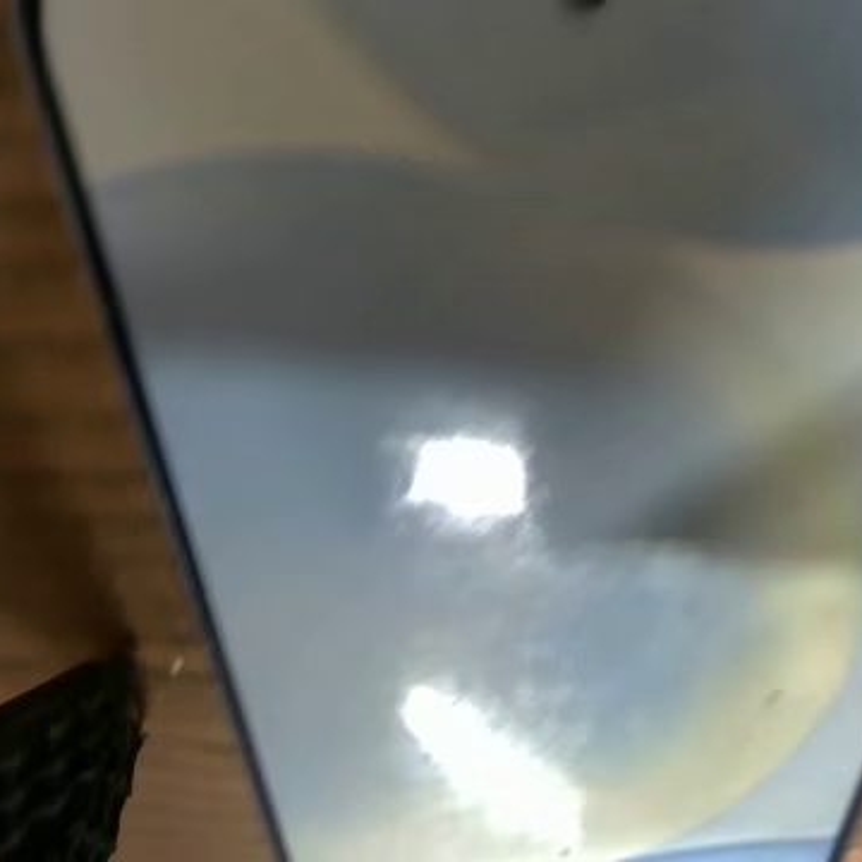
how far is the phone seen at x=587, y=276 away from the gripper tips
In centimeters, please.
It measures 5.5 centimeters.
